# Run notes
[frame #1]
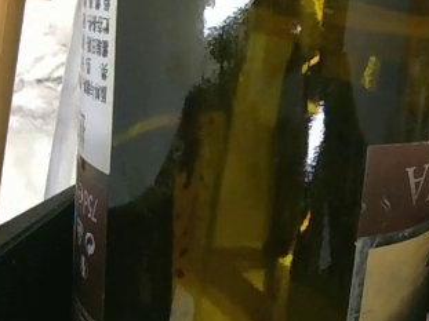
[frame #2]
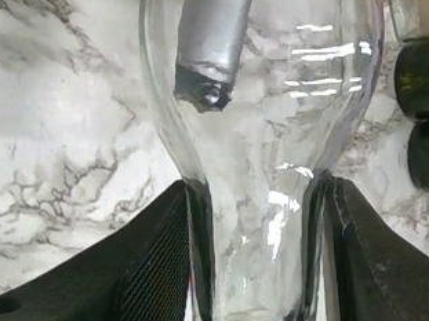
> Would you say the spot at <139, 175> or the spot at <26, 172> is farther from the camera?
spot at <139, 175>
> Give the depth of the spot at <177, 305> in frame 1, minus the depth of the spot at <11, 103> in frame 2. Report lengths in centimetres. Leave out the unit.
-18.6
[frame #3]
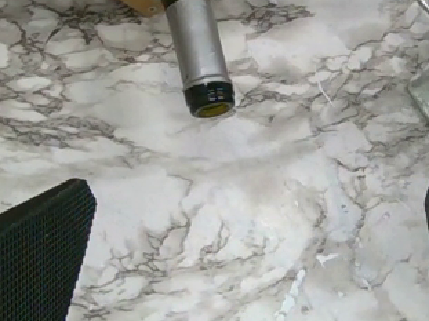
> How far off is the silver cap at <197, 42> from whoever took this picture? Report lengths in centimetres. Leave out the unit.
34.7
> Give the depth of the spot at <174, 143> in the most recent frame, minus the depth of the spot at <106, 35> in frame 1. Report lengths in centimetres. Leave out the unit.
33.3
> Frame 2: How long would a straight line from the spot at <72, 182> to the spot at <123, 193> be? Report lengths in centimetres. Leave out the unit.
3.1
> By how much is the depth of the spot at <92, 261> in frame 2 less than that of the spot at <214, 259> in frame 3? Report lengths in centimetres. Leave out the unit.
30.6
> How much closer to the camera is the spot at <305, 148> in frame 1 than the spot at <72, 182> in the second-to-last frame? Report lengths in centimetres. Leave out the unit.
21.6
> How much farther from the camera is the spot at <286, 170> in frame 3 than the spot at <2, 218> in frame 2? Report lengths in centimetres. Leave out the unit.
16.6
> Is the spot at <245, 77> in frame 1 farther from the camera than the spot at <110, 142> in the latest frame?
no
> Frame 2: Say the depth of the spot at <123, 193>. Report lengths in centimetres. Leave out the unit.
32.1
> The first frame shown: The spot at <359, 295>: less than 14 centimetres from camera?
yes
